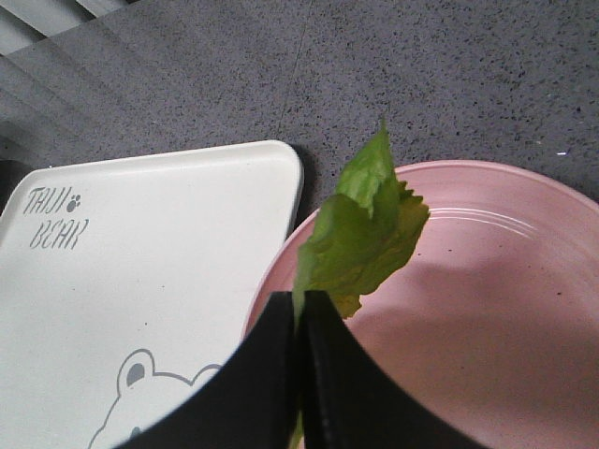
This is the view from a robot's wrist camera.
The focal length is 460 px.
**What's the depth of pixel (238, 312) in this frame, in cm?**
Roughly 28.9 cm from the viewpoint.

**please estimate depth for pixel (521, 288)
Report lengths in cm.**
It's 21.0 cm away.

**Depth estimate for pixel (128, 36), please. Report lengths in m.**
Close to 0.567 m.

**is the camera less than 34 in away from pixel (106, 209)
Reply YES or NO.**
YES

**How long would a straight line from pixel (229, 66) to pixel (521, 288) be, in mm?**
Around 317 mm, point to point.

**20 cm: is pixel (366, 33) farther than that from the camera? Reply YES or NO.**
YES

